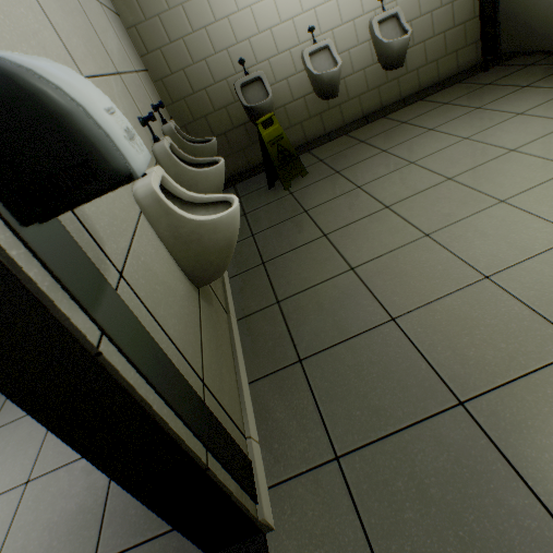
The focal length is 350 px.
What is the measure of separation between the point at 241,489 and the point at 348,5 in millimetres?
4330

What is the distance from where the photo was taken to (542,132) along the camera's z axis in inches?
102

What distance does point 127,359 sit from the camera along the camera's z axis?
0.79m

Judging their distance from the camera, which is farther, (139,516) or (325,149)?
(325,149)

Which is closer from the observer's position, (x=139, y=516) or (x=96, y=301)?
(x=96, y=301)

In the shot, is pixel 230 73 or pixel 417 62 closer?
pixel 230 73

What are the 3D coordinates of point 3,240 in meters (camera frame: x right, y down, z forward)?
(-0.46, -0.06, 0.57)

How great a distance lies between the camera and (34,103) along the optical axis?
0.52 metres

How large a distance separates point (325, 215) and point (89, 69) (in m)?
1.86

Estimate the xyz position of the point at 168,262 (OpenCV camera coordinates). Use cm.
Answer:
(-44, -6, 140)

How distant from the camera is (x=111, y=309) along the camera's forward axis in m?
0.81

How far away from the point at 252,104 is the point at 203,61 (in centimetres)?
65

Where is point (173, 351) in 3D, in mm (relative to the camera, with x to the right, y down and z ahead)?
(-316, 228, 1078)

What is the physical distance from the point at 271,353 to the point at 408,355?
68cm

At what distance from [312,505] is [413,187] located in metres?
2.23

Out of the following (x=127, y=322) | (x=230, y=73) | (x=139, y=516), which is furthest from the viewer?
(x=230, y=73)

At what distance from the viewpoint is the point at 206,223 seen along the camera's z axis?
1432 millimetres

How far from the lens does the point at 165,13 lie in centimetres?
322

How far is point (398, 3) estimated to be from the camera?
11.8ft

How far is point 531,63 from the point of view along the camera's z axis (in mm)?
3778

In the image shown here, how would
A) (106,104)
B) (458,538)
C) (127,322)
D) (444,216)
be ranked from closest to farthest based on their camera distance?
(106,104) < (127,322) < (458,538) < (444,216)

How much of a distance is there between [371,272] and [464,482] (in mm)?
1145

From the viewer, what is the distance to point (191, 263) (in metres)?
1.52
